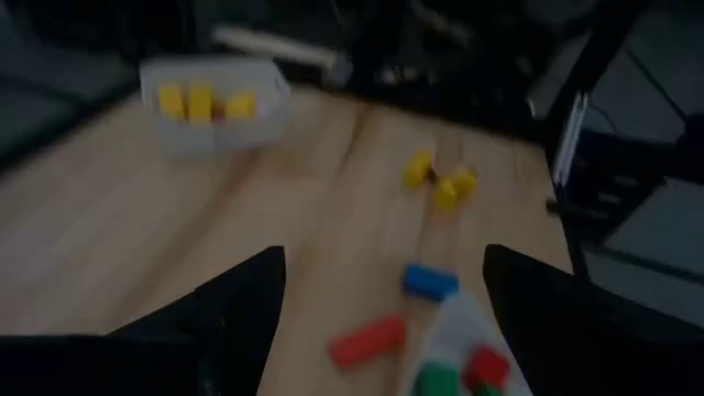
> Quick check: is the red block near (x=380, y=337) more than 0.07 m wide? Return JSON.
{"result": false}
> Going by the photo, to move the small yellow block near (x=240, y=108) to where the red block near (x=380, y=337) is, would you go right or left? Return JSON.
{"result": "right"}
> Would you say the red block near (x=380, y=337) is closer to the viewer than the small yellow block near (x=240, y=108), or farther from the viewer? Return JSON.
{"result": "closer"}
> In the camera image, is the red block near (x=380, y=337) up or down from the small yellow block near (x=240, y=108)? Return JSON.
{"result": "down"}
